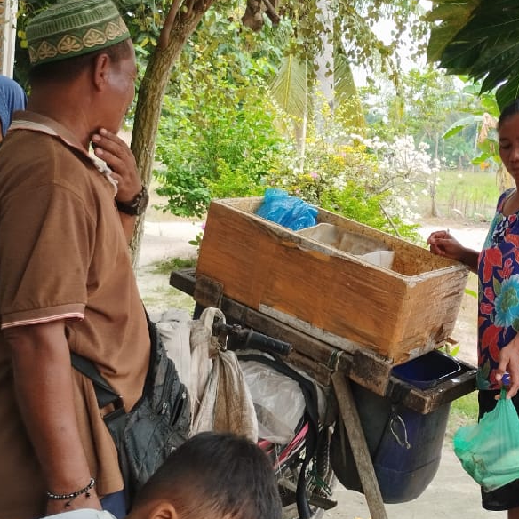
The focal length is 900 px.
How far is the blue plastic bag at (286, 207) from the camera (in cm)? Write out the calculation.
Endpoints: (261, 199), (316, 225)
True span ≈ 23.8 cm
Span in the image = √((316 - 261)² + (225 - 199)²) = 61 px
Depth = focal length · true span / span in the image = 900 · 23.8 / 61 = 351.1 cm
